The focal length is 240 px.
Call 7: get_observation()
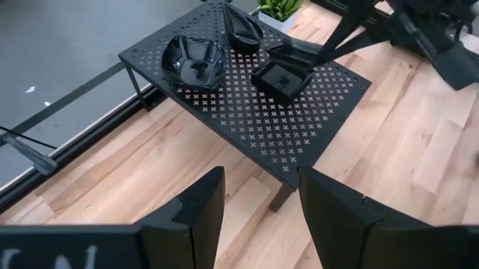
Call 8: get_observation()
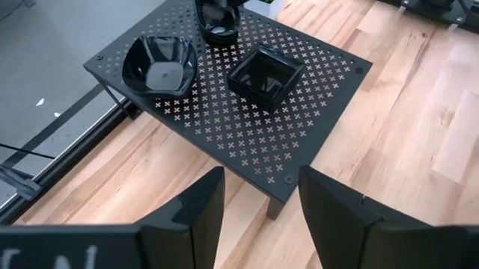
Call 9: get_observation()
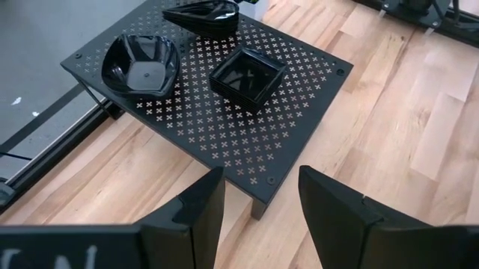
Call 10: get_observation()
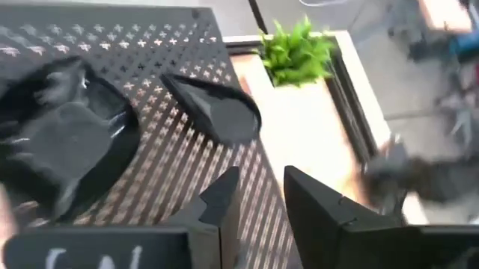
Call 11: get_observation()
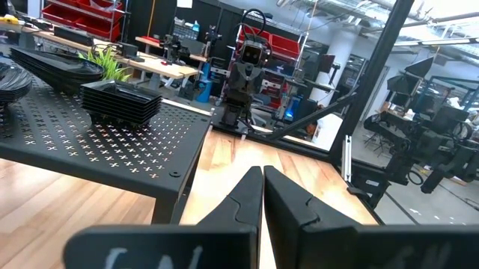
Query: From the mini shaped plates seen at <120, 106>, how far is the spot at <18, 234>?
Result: 0.180 meters.
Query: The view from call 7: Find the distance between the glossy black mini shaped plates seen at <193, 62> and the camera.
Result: 0.337 meters.
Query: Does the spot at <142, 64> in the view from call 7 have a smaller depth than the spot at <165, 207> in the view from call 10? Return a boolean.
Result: False
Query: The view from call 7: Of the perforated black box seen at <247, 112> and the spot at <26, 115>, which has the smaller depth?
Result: The perforated black box seen at <247, 112>.
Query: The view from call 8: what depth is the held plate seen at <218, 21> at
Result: 0.317 meters.
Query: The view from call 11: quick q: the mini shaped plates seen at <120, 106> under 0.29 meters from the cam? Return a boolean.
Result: True
